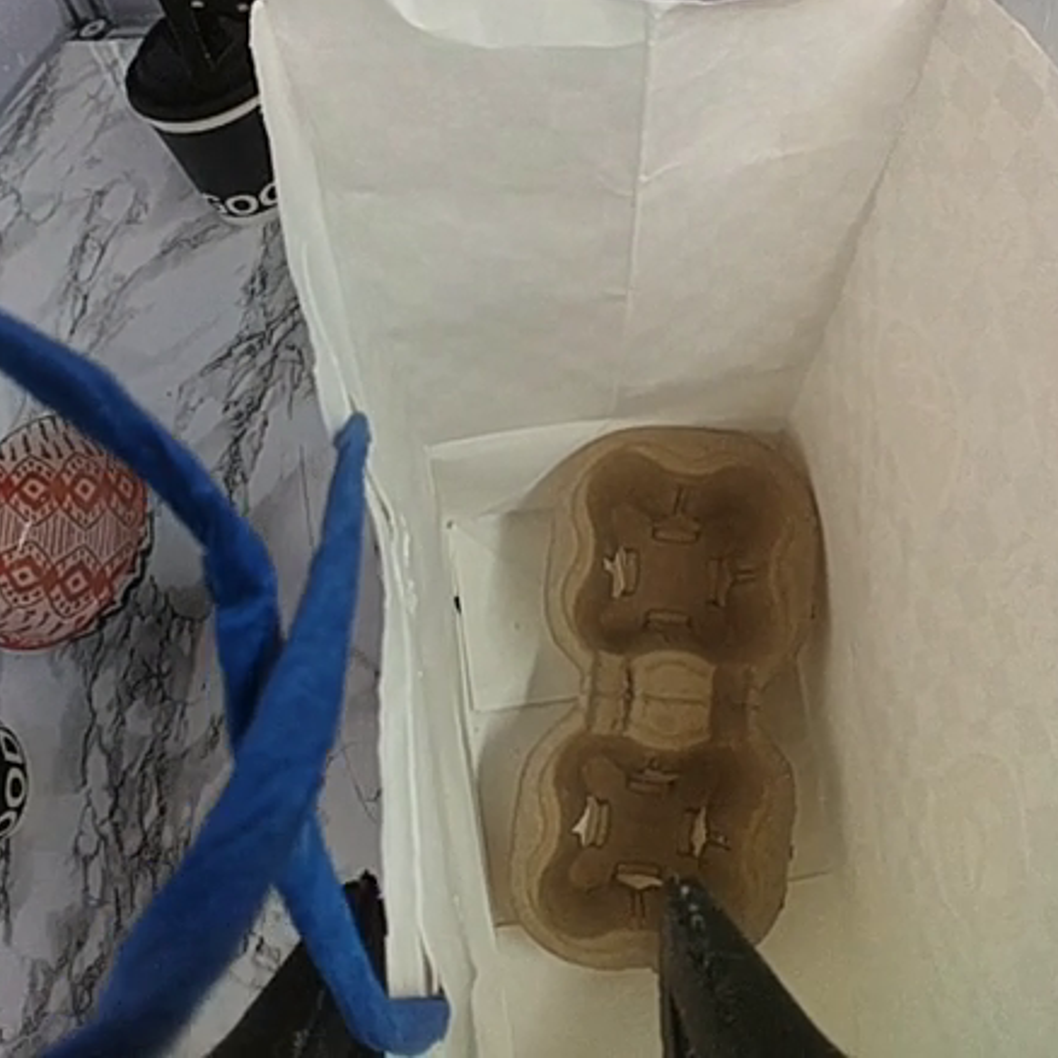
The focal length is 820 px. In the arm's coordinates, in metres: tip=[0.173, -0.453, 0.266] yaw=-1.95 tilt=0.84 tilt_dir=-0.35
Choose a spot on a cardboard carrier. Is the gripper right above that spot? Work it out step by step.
Cardboard carrier: at (670, 696)
Spot straight below the gripper: (547, 863)
Gap right in the image ~ 0.044 m
Gap up in the image ~ 0.056 m
Image right, in the arm's axes = (cos(yaw), sin(yaw)) = (cos(-1.95), sin(-1.95)) = (-0.370, -0.929)
Image up, in the arm's axes = (-sin(yaw), cos(yaw)) = (0.929, -0.370)
Move = gap right * image right + gap up * image up = 0.044 * (-0.370, -0.929) + 0.056 * (0.929, -0.370) = (0.036, -0.062) m
Goal = tip + move = (0.173, -0.453) + (0.036, -0.062) = (0.209, -0.515) m
Distance to move = sqrt(0.036**2 + (-0.062)**2) = 0.072 m
Lined up (within 0.02 m)? 0.072 >= 0.02, so no
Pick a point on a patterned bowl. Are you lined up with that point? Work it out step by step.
Patterned bowl: at (49, 532)
Spot straight below the gripper: (547, 863)
Gap right in the image ~ -0.256 m
Gap up in the image ~ 0.151 m
Image right, in the arm's axes = (cos(yaw), sin(yaw)) = (cos(-1.95), sin(-1.95)) = (-0.370, -0.929)
Image up, in the arm's axes = (-sin(yaw), cos(yaw)) = (0.929, -0.370)
Move = gap right * image right + gap up * image up = -0.256 * (-0.370, -0.929) + 0.151 * (0.929, -0.370) = (0.235, 0.182) m
Goal = tip + move = (0.173, -0.453) + (0.235, 0.182) = (0.408, -0.271) m
Distance to move = sqrt(0.235**2 + 0.182**2) = 0.297 m
Lined up (within 0.02 m)? 0.297 >= 0.02, so no
